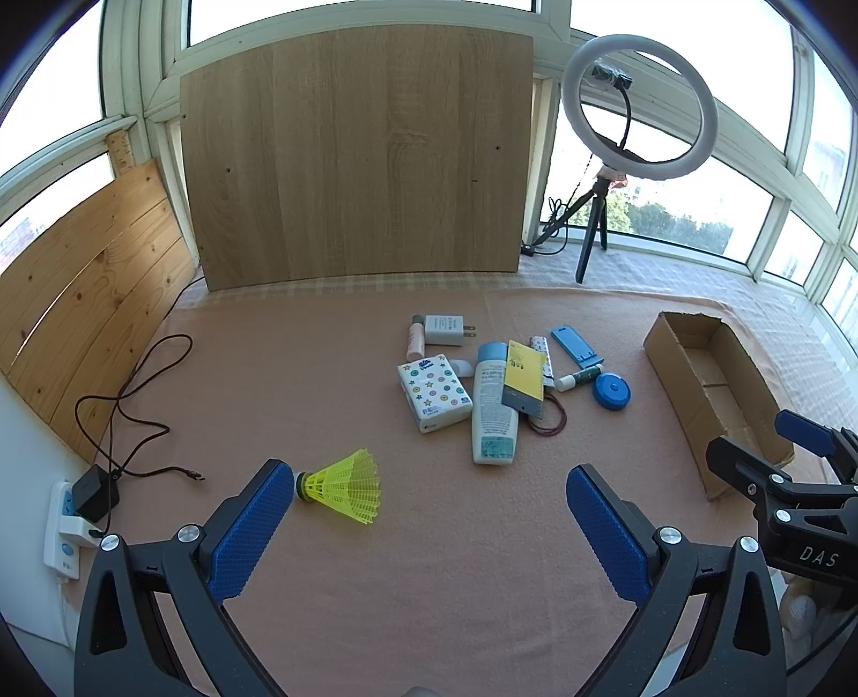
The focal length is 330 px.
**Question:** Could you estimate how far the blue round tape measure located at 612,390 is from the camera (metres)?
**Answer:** 0.347 m

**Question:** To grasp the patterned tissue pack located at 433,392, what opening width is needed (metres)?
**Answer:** 0.056 m

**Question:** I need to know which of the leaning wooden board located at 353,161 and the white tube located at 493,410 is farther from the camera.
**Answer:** The leaning wooden board

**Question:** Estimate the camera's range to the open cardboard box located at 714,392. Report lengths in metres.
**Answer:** 0.355 m

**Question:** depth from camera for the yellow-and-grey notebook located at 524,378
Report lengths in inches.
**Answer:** 13.6 in

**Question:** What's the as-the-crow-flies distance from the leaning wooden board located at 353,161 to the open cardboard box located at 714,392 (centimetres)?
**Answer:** 62.7 cm

